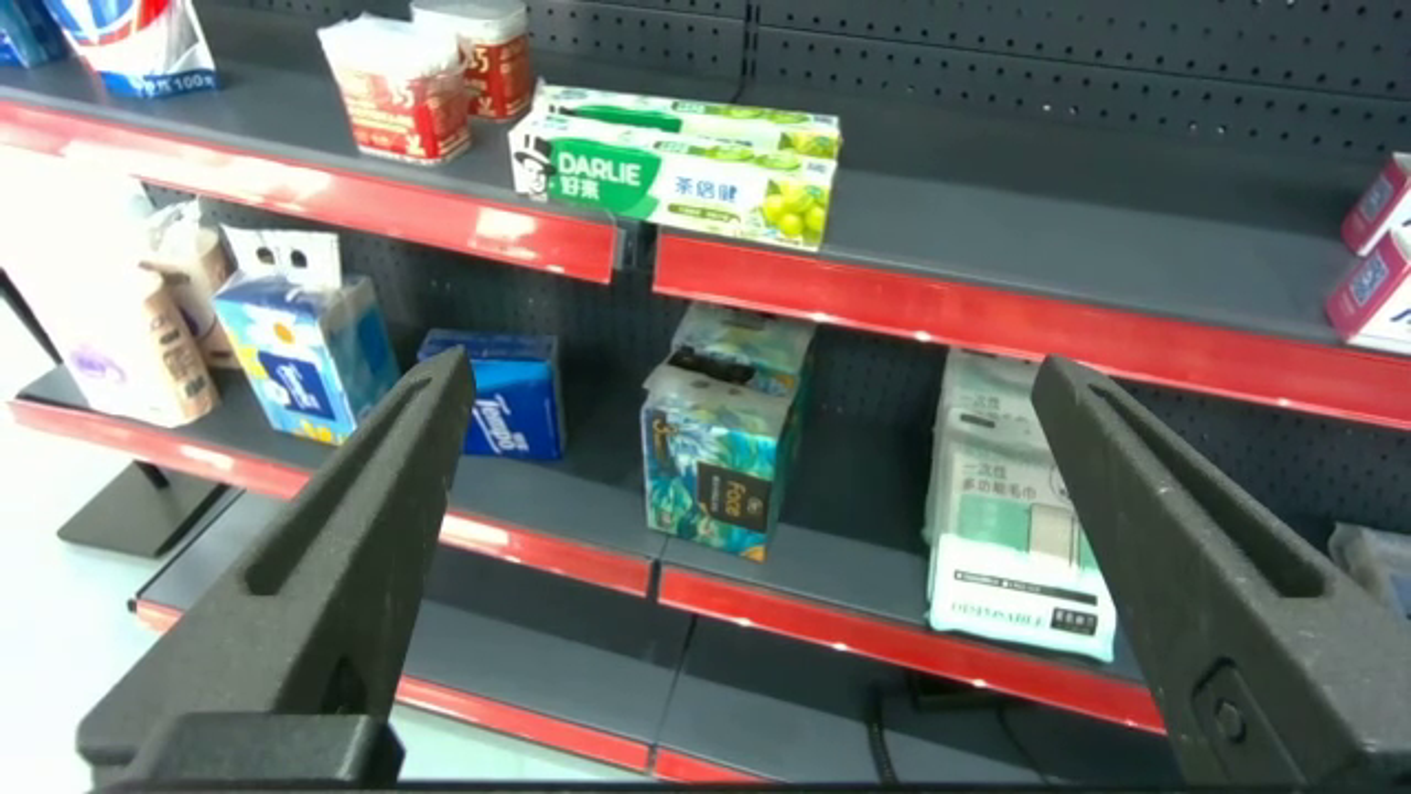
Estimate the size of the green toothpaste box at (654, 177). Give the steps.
Actual size ≈ 21.7 cm
Edges: (511, 153), (827, 206)
Size in the image = √((827 − 511)² + (206 − 153)²) = 320 px
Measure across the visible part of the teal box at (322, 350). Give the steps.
Actual size ≈ 15.8 cm
Edges: (248, 374), (384, 331)
Size in the image = √((384 − 248)² + (374 − 331)²) = 143 px
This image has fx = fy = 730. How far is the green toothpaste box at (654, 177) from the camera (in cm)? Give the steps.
Depth = focal length × actual size / size in the image = 730 × 21.7 / 320 = 49.5 cm
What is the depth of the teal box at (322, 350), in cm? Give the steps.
Depth = focal length × actual size / size in the image = 730 × 15.8 / 143 = 80.7 cm
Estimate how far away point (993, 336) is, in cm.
47.1
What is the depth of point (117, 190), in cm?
79.5
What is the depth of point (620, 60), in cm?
72.9
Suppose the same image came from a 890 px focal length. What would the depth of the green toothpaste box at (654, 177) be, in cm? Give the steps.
Depth = focal length × actual size / size in the image = 890 × 21.7 / 320 = 60.4 cm
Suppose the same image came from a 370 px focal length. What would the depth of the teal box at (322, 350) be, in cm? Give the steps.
Depth = focal length × actual size / size in the image = 370 × 15.8 / 143 = 40.9 cm
